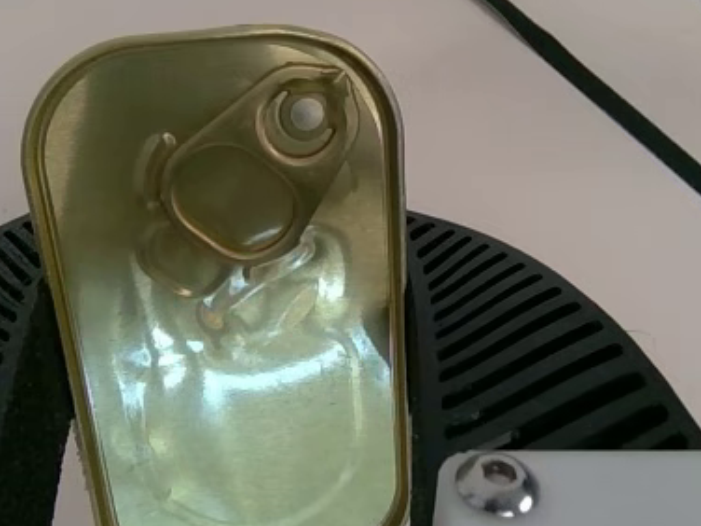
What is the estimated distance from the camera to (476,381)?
9.4 centimetres

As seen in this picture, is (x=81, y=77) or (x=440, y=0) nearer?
(x=81, y=77)

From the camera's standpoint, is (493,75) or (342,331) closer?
(342,331)

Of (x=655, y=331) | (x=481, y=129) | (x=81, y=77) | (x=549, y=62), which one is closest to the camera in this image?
(x=81, y=77)

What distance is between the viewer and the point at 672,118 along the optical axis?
0.477 m

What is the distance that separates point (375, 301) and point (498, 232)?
0.275 m

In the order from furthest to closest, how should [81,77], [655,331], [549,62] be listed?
[549,62] > [655,331] > [81,77]

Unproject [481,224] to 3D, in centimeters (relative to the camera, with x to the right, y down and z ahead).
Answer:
(6.6, -2.0, 37.6)

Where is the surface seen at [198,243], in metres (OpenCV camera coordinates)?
(-0.022, -0.003, 0.105)

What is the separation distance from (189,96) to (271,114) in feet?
0.039

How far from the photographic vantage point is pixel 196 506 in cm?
11.4

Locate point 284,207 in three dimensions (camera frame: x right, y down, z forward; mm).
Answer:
(-10, -8, 106)

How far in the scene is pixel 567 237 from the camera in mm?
388

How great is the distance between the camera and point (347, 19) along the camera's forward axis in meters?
0.444

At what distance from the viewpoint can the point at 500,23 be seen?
488 millimetres

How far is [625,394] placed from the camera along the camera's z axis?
0.090m

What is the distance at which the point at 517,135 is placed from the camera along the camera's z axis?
1.394 ft

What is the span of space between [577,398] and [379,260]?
0.115 ft

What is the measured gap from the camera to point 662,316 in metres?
0.374

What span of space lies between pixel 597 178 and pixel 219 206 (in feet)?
1.174

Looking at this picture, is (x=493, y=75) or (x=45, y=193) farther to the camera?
(x=493, y=75)

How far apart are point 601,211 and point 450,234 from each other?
309mm
